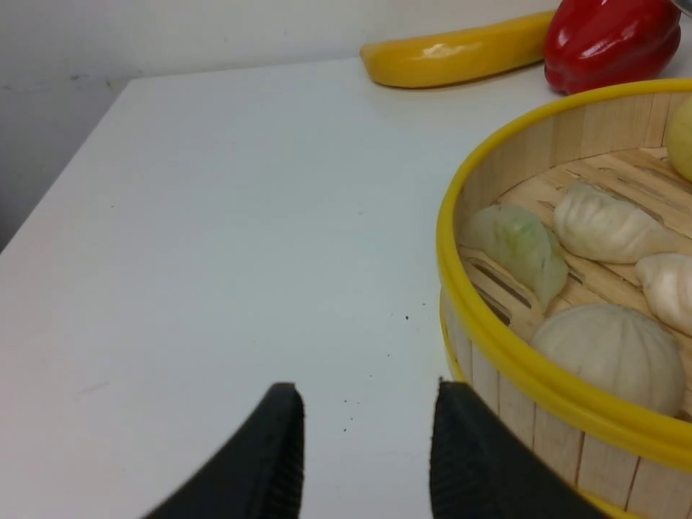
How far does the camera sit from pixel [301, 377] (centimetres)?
29.8

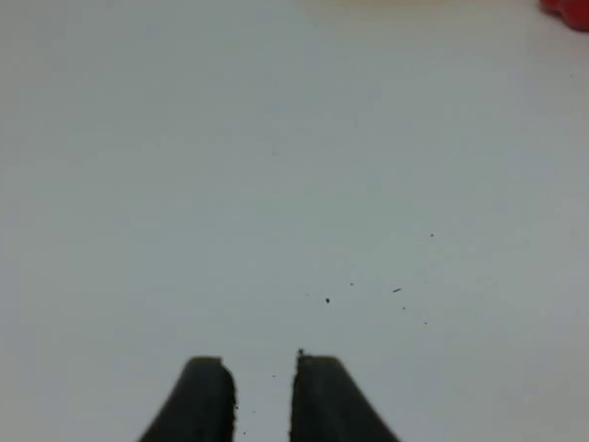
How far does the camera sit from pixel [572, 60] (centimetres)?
44.2

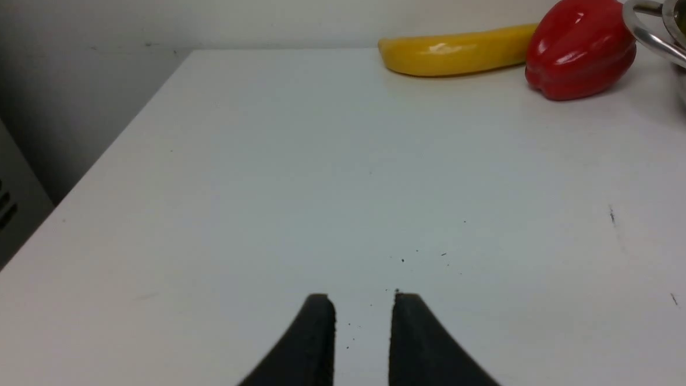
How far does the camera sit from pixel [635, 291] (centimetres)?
28.8

